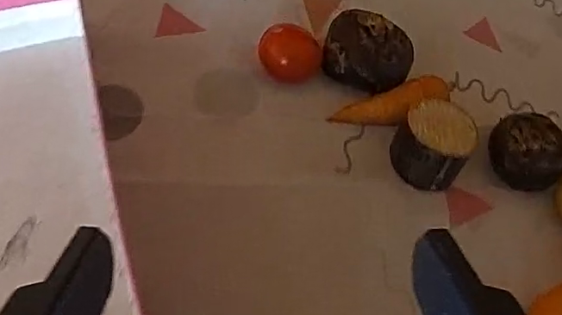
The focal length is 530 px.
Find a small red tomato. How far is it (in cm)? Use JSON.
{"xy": [291, 55], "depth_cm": 25.1}
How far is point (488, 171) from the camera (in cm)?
24.3
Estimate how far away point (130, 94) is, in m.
0.243
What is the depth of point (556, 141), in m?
0.232
